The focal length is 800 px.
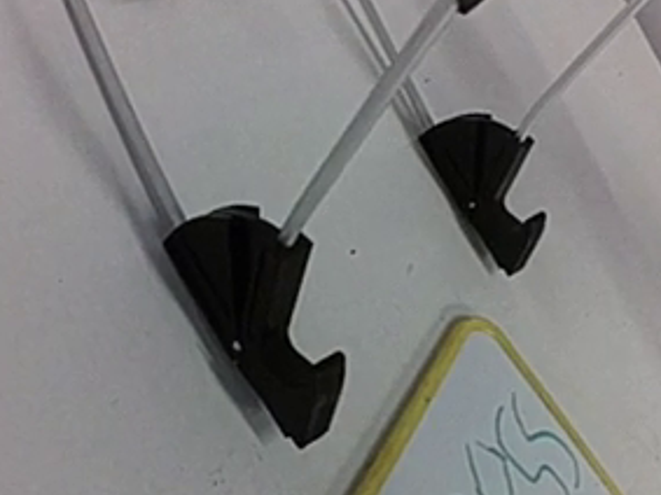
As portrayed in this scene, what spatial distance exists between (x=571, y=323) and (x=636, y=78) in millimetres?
316

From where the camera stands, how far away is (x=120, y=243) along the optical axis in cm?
23.2

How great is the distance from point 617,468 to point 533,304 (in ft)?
0.30

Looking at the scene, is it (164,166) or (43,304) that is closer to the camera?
(43,304)

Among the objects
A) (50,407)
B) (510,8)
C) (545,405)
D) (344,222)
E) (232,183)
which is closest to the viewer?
(50,407)

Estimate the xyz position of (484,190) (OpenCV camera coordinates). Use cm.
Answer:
(6.7, -2.5, 34.2)

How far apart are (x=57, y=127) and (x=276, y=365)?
0.324 feet

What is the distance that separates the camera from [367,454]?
263 mm

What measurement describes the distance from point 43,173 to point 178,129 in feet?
0.18

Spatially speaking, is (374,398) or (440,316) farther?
(440,316)

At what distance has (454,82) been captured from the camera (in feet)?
1.32

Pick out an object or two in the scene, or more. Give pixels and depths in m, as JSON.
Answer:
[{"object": "whiteboard", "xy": [486, 388], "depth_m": 0.317}]

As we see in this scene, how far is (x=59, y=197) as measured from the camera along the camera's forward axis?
0.22m

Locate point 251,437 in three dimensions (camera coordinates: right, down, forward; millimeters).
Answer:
(-24, 57, 235)

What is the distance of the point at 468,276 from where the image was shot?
0.34m

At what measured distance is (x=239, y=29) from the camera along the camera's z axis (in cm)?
30.7

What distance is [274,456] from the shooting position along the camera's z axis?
23.7 centimetres

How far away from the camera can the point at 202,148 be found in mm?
270
